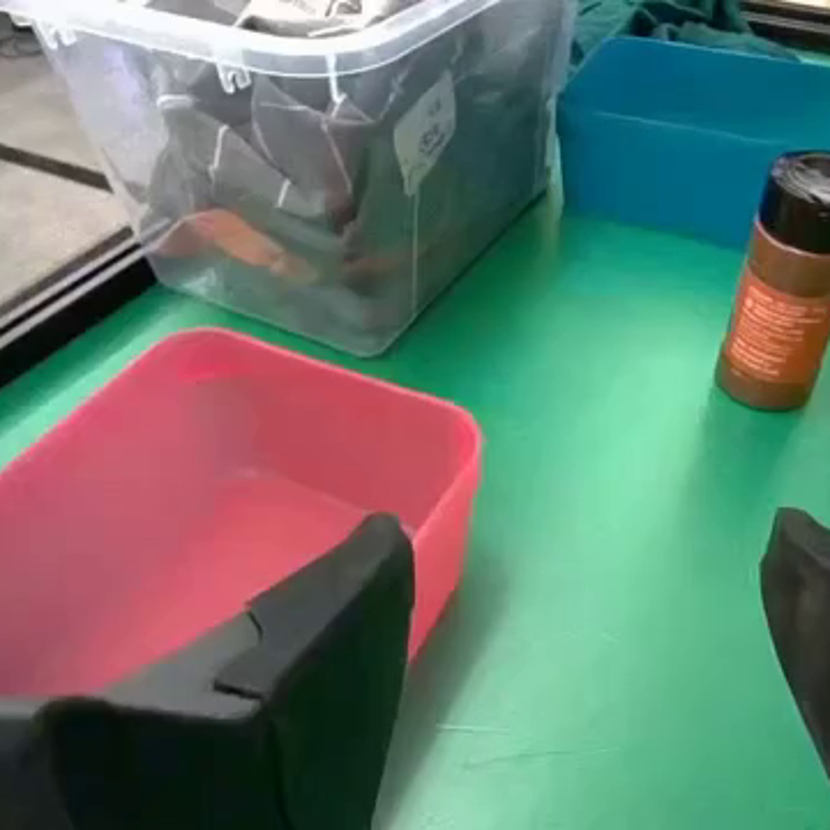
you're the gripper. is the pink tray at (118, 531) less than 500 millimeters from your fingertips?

yep

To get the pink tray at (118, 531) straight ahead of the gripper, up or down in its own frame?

down

